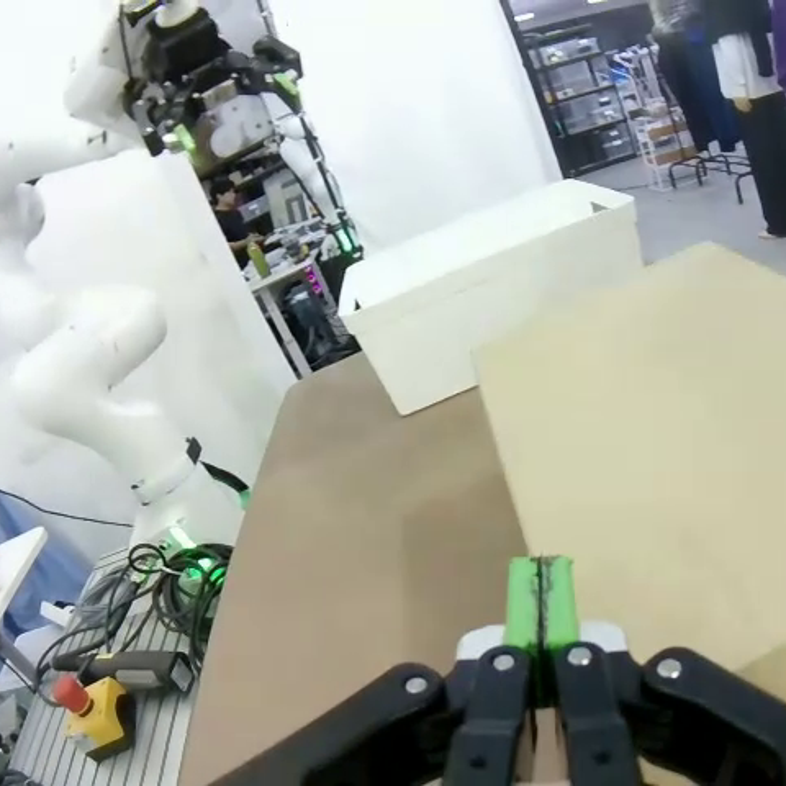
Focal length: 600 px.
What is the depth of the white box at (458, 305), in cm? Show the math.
Physical size: about 31.4 cm
Edge pixels: (363, 347), (635, 230)
Size in the image = sqrt((635 - 363)^2 + (347 - 230)^2) = 296 px
Distance = focal length * physical size / size in the image = 600 * 31.4 / 296 = 63.6 cm
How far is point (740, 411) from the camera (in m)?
0.25
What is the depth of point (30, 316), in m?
0.64
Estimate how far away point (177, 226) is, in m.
1.07
